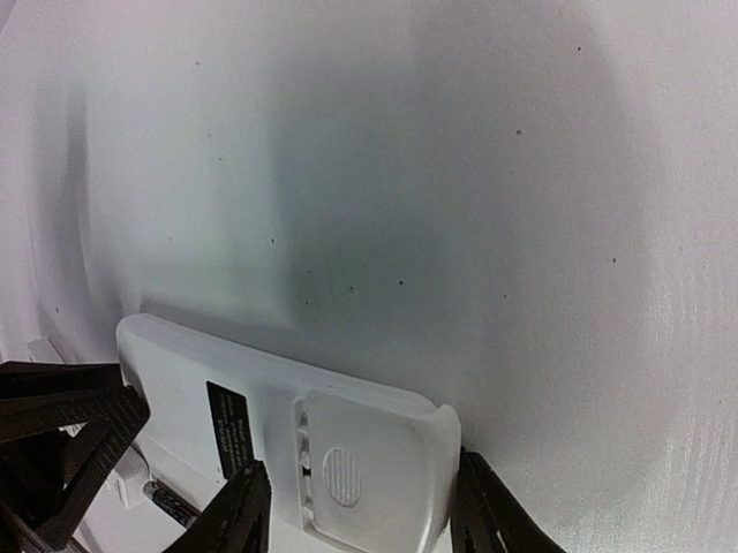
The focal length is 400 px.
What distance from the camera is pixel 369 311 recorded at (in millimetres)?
102

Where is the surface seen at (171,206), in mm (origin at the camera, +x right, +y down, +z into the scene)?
(-70, -26, 134)

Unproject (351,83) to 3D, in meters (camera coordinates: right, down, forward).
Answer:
(-0.002, -0.050, 0.094)

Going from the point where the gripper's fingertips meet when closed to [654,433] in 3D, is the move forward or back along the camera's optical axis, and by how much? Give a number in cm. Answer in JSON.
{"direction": "back", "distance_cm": 2.2}

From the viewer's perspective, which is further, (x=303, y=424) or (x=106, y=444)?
(x=106, y=444)

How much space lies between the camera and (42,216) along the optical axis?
8.30 inches

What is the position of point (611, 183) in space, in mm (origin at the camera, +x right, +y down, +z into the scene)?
(53, -20, 70)

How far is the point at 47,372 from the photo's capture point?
12.7cm

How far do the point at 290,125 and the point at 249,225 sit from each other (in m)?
0.032

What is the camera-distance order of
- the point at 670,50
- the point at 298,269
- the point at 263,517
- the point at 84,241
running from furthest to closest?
1. the point at 84,241
2. the point at 298,269
3. the point at 263,517
4. the point at 670,50

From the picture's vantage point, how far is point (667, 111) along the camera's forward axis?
0.061 meters

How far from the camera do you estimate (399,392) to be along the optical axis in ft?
0.323

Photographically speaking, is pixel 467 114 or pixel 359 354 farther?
pixel 359 354

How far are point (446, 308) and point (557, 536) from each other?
74mm

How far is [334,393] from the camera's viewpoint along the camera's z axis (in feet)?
0.298

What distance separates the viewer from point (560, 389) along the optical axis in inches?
3.21

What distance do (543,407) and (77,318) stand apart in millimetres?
240

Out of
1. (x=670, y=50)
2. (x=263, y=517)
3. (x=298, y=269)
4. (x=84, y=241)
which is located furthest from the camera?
(x=84, y=241)

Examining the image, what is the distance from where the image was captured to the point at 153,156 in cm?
13.6

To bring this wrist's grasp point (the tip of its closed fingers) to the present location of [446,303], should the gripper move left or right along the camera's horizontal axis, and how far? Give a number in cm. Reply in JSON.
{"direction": "right", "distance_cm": 2.1}

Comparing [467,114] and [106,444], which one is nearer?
[467,114]

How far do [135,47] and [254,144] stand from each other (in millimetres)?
97

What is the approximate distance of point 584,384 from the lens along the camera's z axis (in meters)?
0.079

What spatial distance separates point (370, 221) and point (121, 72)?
0.146 m

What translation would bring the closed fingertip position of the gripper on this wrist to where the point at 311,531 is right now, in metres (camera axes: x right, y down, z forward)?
(-0.014, 0.024, 0.008)

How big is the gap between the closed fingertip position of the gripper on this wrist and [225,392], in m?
0.045
